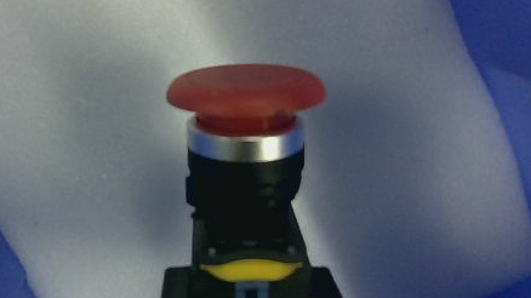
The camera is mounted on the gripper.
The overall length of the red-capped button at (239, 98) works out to 4.0 cm.
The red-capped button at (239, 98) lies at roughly 13.8 cm from the camera.
